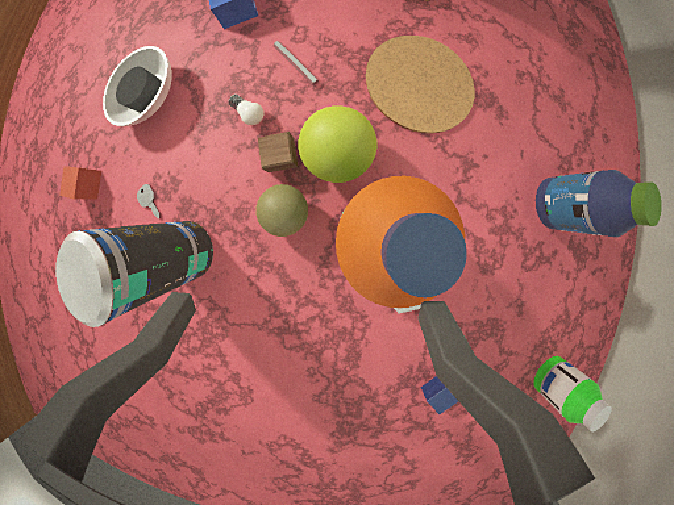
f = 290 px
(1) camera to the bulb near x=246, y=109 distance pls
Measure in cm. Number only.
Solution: 20.2
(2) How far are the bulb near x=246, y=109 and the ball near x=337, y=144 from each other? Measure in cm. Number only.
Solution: 9.2
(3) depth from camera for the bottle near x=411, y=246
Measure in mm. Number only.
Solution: 96
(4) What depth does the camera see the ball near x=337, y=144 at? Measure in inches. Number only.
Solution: 6.7
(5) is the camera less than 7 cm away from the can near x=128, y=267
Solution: nope
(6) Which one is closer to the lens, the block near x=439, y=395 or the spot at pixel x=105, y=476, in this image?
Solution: block near x=439, y=395
